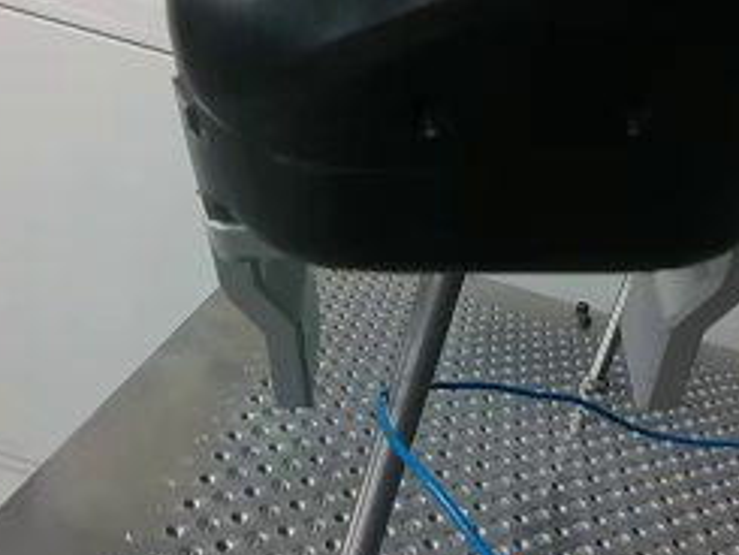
| the post seen at <369, 523> range from camera | 27.5 centimeters |
| 3D distance between the post seen at <369, 523> and the spot at pixel <689, 553> | 22.4 centimeters |
| nearest to cam (the spot at pixel <212, 384>|the spot at pixel <110, 550>) | the spot at pixel <110, 550> |
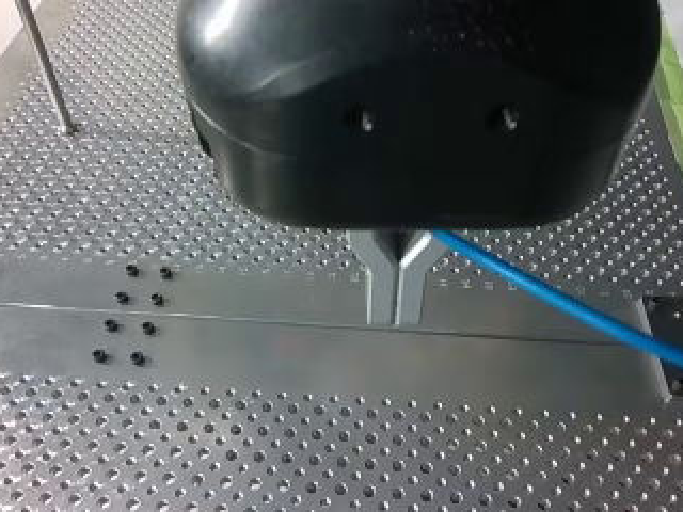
| the spot at pixel <82, 220> range from camera | 62.0 centimeters |
| 3D distance between the spot at pixel <82, 220> and the spot at pixel <103, 216> | 1.9 centimeters |
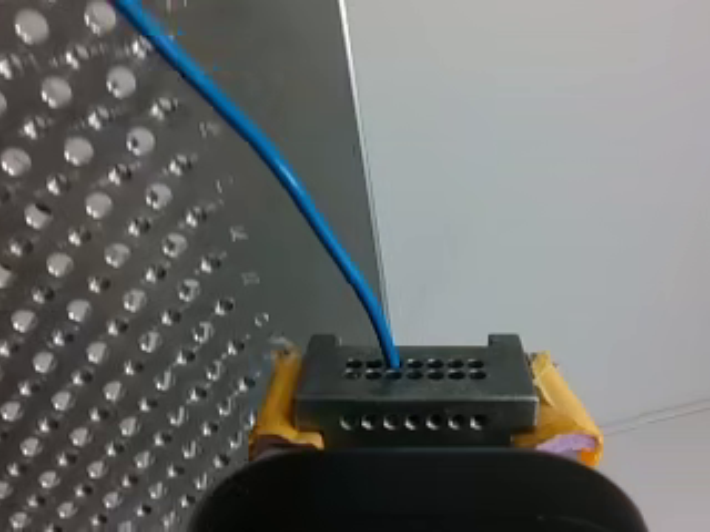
| the spot at pixel <325, 74> range from camera | 22.5 centimeters |
| 3D distance between the spot at pixel <325, 74> and the spot at pixel <96, 140> | 7.8 centimeters |
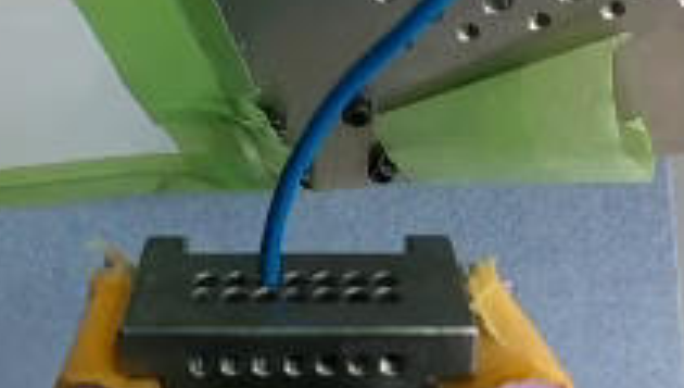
| the spot at pixel <203, 321> range from camera | 10.7 centimeters |
| 3D distance between the spot at pixel <157, 24> and the spot at pixel <203, 321> | 20.7 centimeters |
